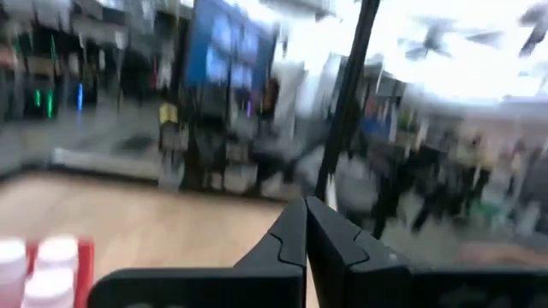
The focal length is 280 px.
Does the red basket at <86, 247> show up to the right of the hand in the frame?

No.

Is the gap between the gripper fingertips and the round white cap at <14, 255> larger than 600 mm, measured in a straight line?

No.

